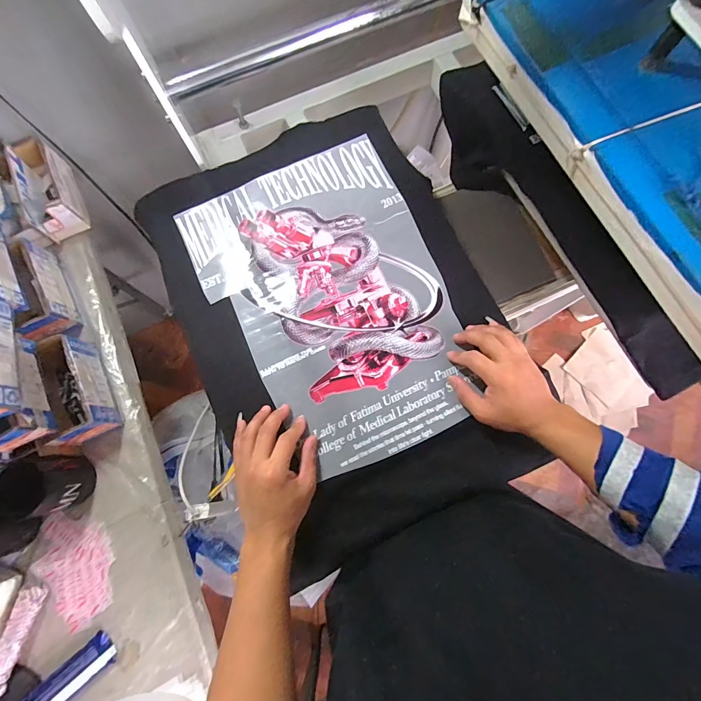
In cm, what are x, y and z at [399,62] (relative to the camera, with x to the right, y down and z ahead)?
(10.6, -61.6, 76.3)

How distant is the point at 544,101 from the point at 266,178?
39.1 cm

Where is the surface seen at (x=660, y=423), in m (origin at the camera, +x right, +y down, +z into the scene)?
(1.183, 0.280, 1.361)

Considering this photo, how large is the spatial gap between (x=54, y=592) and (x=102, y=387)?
1.047ft

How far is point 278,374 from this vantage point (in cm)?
48.1

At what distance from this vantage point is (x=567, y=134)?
0.437 m

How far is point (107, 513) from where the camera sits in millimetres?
570

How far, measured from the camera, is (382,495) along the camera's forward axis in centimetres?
46.8

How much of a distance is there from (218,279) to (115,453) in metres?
0.354

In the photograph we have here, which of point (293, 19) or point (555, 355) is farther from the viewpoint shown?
point (555, 355)

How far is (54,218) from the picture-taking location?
25.00 inches

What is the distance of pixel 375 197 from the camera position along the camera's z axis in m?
0.541

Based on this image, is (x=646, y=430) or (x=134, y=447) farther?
(x=646, y=430)

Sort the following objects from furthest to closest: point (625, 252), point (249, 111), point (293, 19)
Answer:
1. point (293, 19)
2. point (249, 111)
3. point (625, 252)

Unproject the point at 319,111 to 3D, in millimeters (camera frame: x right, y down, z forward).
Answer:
(-65, -505, 754)

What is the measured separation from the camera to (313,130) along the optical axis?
0.599m

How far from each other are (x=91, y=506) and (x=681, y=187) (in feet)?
3.012

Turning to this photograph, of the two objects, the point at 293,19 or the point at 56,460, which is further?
the point at 293,19

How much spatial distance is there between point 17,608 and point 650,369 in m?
0.963

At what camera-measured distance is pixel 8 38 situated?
548 millimetres

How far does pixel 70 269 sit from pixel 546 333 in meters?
1.582

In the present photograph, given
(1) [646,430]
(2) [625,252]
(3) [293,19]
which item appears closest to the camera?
(2) [625,252]

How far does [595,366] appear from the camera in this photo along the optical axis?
1.416 m
